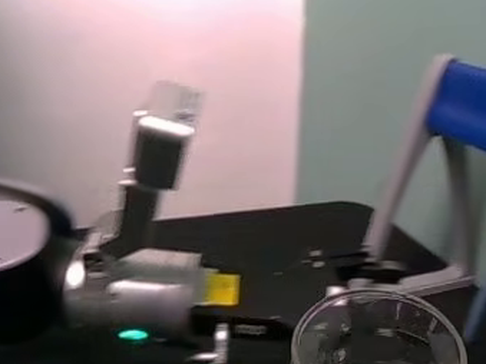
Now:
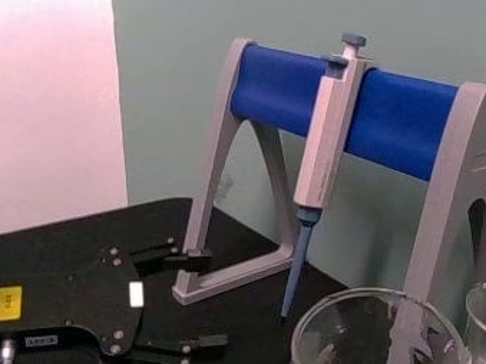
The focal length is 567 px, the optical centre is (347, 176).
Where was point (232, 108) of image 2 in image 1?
[428, 122]
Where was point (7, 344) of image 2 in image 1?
[223, 327]
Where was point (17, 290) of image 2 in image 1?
[234, 278]
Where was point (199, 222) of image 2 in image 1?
[381, 232]
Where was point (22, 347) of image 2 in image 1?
[233, 332]
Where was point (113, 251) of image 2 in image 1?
[315, 253]
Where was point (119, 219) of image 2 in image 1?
[292, 217]
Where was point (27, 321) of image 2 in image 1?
[242, 309]
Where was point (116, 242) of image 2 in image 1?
[292, 238]
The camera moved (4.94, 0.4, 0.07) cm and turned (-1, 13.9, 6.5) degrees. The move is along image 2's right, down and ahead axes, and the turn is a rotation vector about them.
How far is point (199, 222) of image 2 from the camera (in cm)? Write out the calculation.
In image 1: (381, 232)
Lens distortion: small
Corrected for the turn = (381, 232) rotated by (1, -13.9, -6.5) degrees = (248, 226)
Disparity in x = 248 − 199 = 49 px
Pixels from centre = 248 − 347 = -99 px
Depth = (focal length × move right − pixels from centre × move ahead) / disparity = (567 × 4.94 − (-99) × 0.07) / 49 = (2800.98 − (-6.93)) / 49 = 2807.91 / 49 = 57.3 cm
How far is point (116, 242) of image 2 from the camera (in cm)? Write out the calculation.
In image 1: (292, 238)
Lens distortion: small
Corrected for the turn = (292, 238) rotated by (1, -13.9, -6.5) degrees = (155, 245)
Disparity in x = 155 − 116 = 39 px
Pixels from centre = 155 − 347 = -192 px
Depth = (focal length × move right − pixels from centre × move ahead) / disparity = (567 × 4.94 − (-192) × 0.07) / 39 = (2800.98 − (-13.44)) / 39 = 2814.42 / 39 = 72.2 cm
